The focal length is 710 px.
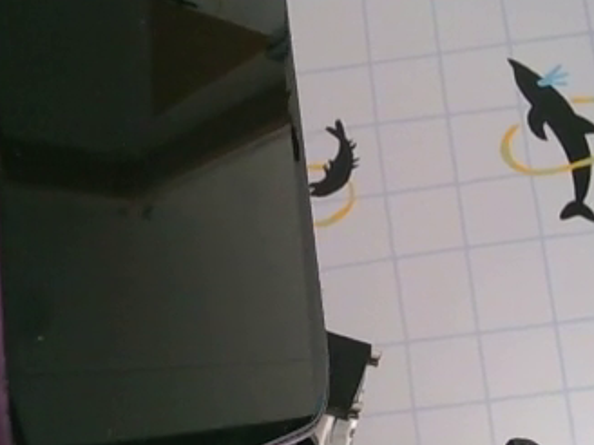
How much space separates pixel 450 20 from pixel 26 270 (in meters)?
0.759

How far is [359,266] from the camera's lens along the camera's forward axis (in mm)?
714

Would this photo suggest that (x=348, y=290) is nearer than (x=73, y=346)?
No

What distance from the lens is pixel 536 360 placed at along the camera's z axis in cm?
69.1

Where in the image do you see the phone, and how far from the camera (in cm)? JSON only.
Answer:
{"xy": [142, 145], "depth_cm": 8.6}

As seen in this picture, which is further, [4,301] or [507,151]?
[507,151]

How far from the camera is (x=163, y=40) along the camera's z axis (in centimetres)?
9.4

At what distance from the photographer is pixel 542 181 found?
0.728 m

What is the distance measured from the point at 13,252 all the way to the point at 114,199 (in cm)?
1.6

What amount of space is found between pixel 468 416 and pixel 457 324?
9.0cm

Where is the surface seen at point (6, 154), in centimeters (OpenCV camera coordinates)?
(-2.7, -0.6, 6.6)

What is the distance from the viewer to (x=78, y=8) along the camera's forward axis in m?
0.079

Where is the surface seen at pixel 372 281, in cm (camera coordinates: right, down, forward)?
(7.5, 5.9, 71.1)

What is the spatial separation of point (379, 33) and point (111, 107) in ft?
2.356

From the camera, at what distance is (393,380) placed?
2.263 feet

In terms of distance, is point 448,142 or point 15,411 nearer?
point 15,411

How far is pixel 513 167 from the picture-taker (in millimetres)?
732

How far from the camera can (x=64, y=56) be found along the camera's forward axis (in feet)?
0.246
